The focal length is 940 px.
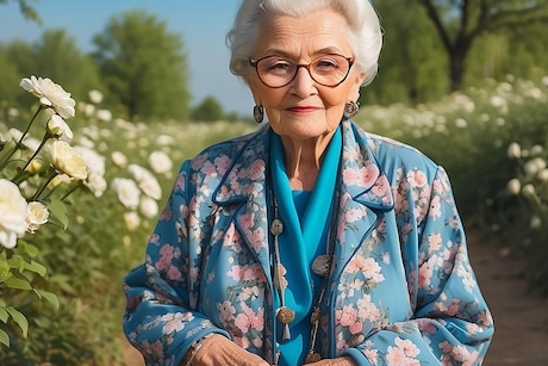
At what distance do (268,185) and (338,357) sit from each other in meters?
0.50

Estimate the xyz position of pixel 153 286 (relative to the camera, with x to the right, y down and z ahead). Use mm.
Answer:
(-310, 266, 2418)

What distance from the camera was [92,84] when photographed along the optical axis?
44.5m

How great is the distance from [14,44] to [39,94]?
51.5 metres

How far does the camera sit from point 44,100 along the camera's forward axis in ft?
8.28

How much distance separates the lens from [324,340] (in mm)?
2274

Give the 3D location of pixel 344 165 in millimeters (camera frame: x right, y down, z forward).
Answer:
(181, -46, 2407)

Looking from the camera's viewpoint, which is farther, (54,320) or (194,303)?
(54,320)

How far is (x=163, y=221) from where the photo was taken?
2.44 meters

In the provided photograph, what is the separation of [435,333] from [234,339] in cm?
49

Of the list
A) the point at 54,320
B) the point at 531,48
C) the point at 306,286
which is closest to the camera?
the point at 306,286

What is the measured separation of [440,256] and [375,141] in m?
0.38

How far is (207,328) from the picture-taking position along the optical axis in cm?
227

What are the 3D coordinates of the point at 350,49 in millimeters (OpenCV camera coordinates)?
(194, -336, 2384)

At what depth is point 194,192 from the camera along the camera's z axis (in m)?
2.44

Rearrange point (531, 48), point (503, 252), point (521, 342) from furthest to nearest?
point (531, 48) > point (503, 252) > point (521, 342)

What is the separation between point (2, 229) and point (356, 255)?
0.85m

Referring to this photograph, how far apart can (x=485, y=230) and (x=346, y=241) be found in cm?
707

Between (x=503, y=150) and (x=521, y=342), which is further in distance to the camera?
(x=503, y=150)

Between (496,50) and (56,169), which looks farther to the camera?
(496,50)

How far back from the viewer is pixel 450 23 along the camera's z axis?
3666cm

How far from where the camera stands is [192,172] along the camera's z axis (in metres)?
2.49

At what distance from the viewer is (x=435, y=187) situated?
93.1 inches
